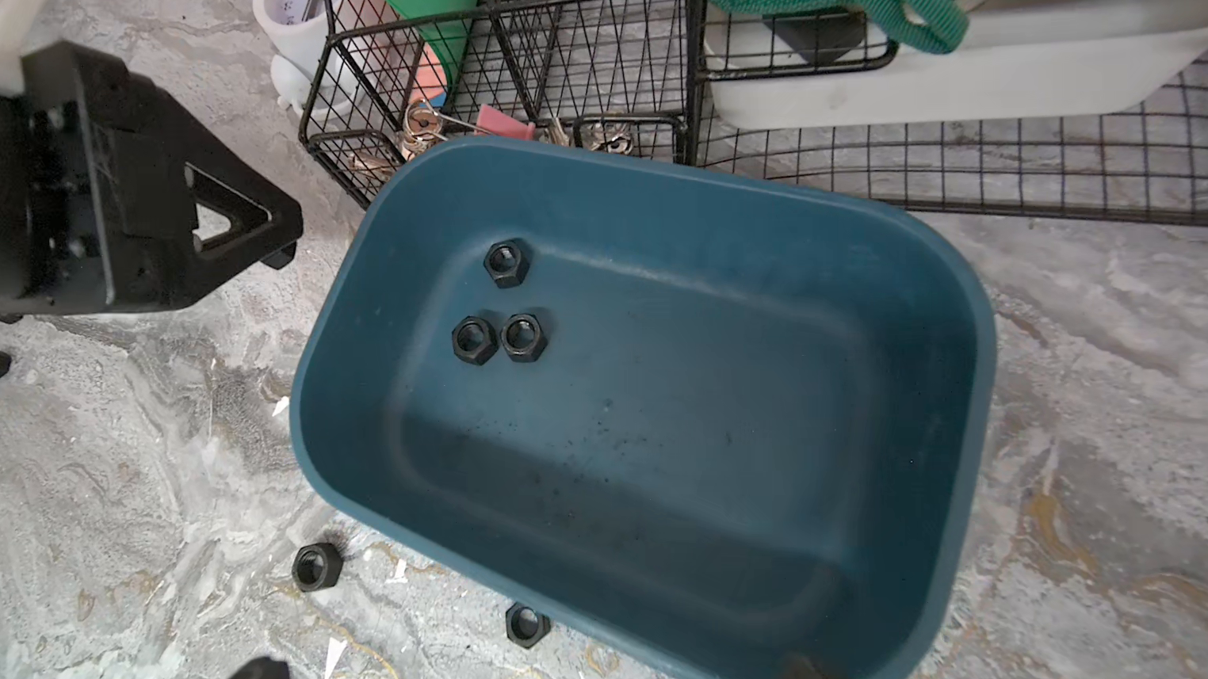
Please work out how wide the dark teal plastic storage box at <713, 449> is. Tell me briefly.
About 17.2 cm, judging by the image.

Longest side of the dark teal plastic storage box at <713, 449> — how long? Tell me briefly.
Estimated 25.2 cm.

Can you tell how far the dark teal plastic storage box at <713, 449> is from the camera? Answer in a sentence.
It's roughly 24.3 cm from the lens.

